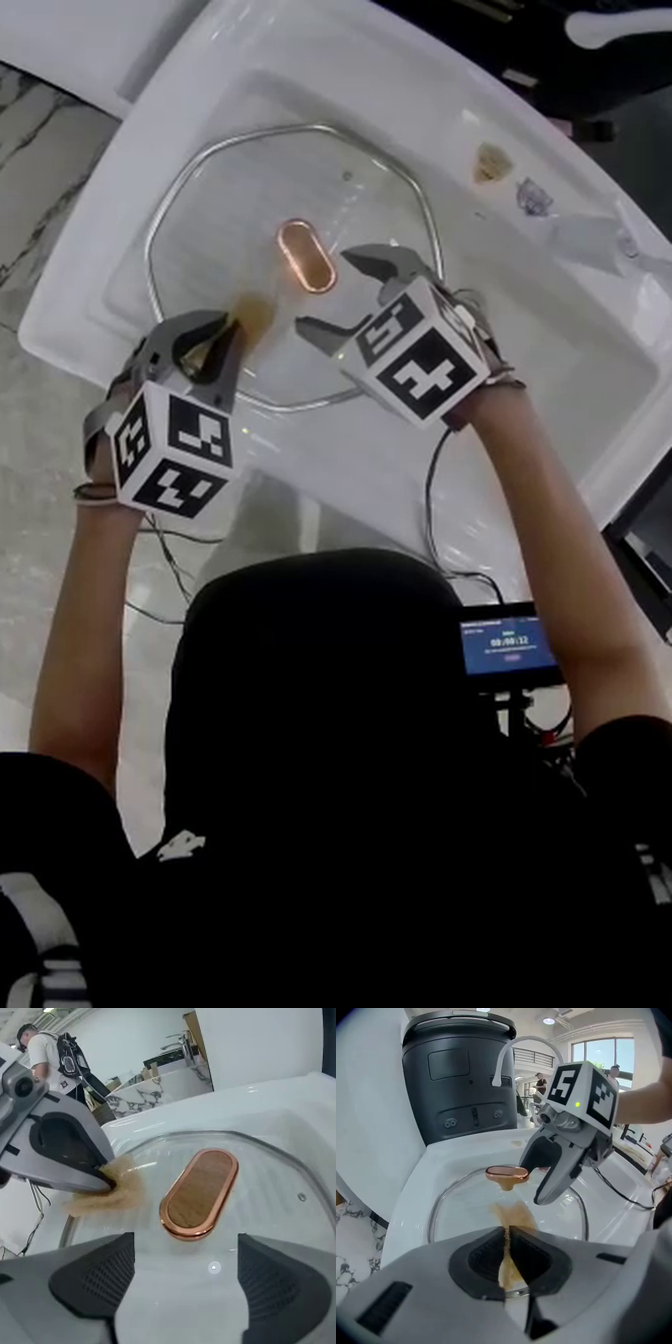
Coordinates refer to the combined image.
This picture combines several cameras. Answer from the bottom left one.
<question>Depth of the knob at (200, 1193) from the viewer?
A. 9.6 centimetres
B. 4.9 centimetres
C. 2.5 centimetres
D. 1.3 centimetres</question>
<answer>A. 9.6 centimetres</answer>
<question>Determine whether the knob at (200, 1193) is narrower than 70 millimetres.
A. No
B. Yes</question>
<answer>B. Yes</answer>
